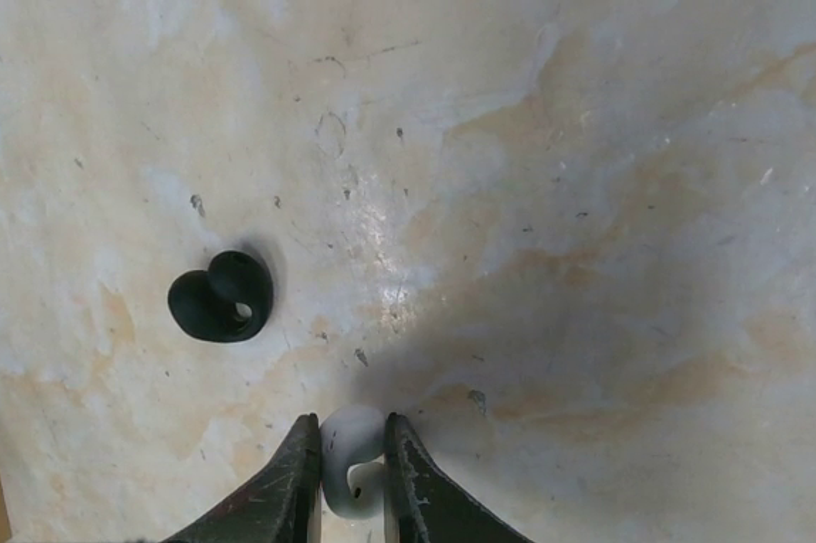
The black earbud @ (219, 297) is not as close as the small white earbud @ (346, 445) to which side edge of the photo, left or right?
right
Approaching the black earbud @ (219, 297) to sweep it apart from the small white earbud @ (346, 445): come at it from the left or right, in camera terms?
right
